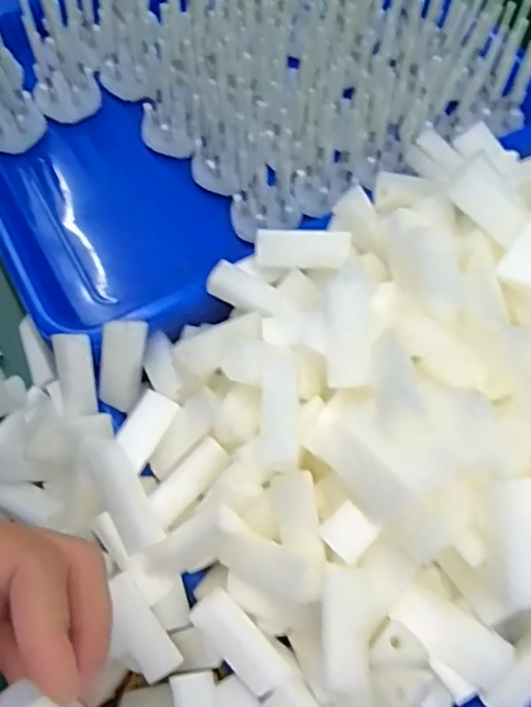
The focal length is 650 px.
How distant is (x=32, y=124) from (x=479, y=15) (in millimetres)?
274

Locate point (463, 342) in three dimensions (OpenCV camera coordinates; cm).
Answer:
(8.2, -0.4, 27.6)

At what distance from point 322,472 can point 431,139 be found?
7.83 inches

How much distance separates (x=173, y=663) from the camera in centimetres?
26.2

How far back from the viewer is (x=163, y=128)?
1.283 feet

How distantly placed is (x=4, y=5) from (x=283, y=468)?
35.5 cm

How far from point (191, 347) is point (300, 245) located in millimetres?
75

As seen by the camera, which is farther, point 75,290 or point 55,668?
point 75,290

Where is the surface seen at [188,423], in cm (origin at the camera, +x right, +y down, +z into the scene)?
(-3.5, 3.2, 29.7)

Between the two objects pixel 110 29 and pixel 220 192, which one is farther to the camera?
pixel 110 29

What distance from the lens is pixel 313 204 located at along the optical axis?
0.39 m

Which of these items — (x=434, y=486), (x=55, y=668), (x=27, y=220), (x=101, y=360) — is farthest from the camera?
(x=27, y=220)

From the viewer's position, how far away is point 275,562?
250mm

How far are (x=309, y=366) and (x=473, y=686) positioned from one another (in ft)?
0.47

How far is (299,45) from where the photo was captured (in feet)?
1.47

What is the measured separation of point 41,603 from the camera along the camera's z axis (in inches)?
7.18

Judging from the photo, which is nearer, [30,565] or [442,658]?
[30,565]

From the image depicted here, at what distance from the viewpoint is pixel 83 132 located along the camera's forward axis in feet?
1.36

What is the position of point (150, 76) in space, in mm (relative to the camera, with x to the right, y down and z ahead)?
(-72, -170, 419)

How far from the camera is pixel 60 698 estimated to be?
173 millimetres

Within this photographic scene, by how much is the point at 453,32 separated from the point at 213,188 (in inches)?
6.90

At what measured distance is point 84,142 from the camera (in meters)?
0.41

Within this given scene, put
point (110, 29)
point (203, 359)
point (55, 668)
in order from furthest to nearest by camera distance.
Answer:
point (110, 29)
point (203, 359)
point (55, 668)
